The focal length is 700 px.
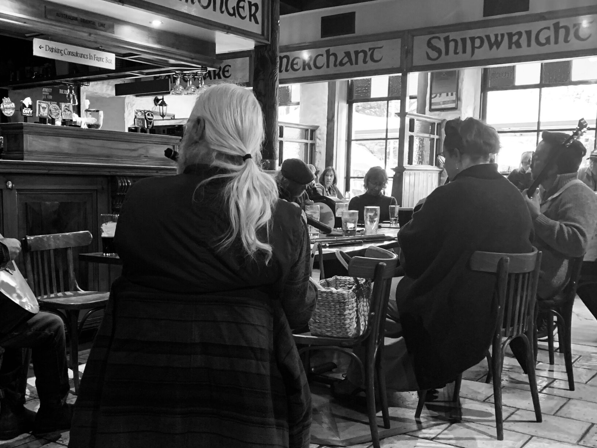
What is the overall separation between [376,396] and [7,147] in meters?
3.08

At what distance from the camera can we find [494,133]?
3.19 metres

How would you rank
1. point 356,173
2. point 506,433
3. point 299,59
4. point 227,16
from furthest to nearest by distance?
point 356,173, point 299,59, point 227,16, point 506,433

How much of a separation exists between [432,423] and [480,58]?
5723 mm

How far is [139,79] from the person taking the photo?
34.5 ft

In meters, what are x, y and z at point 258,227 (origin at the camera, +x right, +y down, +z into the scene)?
(-0.11, 0.01, 1.91)

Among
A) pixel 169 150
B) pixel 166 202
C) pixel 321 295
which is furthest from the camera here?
pixel 169 150

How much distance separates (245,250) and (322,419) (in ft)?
5.27

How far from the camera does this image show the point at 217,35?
6410mm

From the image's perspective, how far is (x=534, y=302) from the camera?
334cm

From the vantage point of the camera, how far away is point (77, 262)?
15.0 feet

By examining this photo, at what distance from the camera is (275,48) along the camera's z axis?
6.34m

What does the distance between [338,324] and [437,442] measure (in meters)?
0.80

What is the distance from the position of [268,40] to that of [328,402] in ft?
12.4

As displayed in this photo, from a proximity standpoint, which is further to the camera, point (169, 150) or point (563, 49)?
point (563, 49)

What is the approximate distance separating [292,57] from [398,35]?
148 cm

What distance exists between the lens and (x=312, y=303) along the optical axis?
209 centimetres

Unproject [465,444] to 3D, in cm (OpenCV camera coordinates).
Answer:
(72, 95, 304)

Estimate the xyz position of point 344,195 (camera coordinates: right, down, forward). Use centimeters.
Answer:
(76, -47, 1193)

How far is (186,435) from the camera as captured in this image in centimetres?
197

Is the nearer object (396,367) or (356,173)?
(396,367)

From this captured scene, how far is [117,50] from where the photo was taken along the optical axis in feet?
22.6

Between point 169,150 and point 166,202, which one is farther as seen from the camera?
point 169,150
